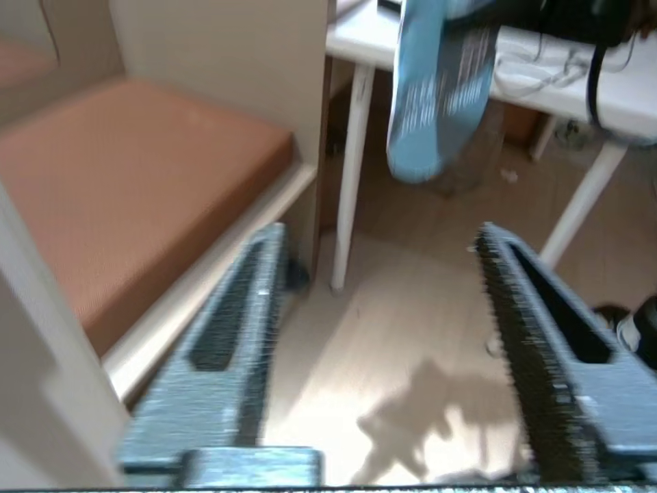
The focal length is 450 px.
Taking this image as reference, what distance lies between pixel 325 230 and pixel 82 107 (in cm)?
76.0

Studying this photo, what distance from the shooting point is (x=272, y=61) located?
86.8 centimetres

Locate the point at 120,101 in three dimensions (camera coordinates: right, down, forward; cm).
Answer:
(-43.0, -30.0, 93.6)

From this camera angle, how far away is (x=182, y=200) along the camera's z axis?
2.412ft

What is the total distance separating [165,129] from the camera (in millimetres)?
878

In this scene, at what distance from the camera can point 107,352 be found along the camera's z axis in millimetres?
611

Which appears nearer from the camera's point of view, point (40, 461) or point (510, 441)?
point (40, 461)

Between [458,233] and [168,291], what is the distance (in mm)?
1074

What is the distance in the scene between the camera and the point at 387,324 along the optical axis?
4.020 feet

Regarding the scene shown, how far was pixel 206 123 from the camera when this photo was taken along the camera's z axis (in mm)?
907

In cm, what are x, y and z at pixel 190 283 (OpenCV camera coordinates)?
(-22.2, 6.0, 72.6)

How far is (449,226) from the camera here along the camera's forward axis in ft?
5.012

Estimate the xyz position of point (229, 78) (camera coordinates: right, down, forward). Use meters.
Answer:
(-0.205, -0.349, 0.934)

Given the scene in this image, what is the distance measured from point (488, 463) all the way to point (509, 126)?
1461mm

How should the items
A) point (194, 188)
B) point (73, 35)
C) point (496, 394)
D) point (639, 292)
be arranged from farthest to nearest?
point (639, 292) > point (496, 394) > point (73, 35) > point (194, 188)

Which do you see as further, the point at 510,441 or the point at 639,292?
the point at 639,292

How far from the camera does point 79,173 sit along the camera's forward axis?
0.755 metres

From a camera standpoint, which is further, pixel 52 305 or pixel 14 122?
pixel 14 122

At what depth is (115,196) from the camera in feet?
2.368

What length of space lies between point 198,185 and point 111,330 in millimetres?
278

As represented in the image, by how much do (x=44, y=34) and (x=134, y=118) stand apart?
0.223 metres

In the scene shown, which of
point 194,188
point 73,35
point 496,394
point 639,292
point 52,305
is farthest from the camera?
point 639,292

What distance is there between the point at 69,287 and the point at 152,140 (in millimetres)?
363
